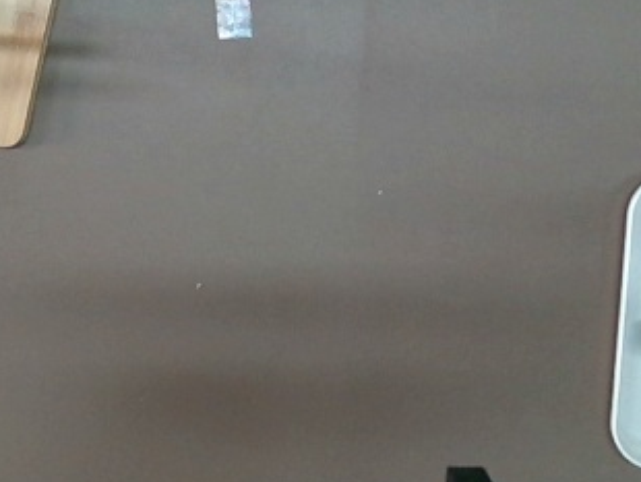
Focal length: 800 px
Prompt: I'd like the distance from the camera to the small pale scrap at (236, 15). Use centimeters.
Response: 55.6 centimeters

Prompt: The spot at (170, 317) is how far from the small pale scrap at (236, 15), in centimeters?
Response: 22.2 centimeters

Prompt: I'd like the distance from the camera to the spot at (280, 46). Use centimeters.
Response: 56.1 centimeters

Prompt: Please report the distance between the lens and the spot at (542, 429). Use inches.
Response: 24.0 inches

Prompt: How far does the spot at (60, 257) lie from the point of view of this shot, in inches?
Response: 22.5 inches

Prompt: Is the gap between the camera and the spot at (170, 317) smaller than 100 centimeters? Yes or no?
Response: yes

